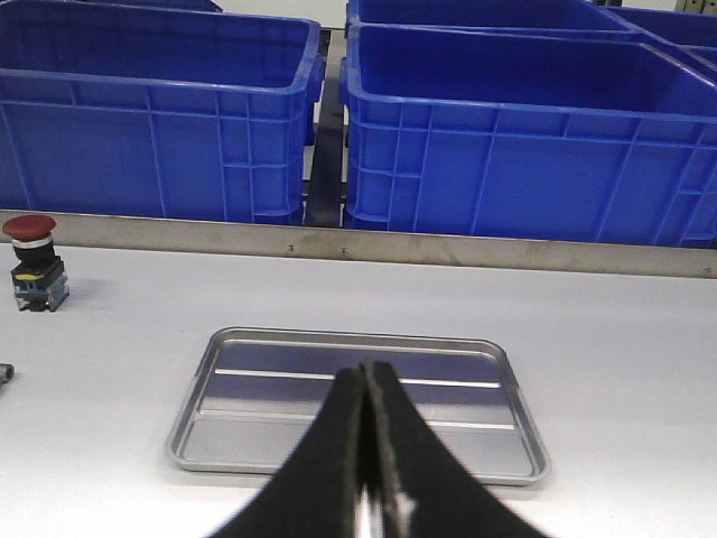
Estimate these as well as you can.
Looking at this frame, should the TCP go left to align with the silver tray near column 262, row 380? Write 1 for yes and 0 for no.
1

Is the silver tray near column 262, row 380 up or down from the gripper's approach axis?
down

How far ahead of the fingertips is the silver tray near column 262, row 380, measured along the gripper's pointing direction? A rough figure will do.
approximately 10 in

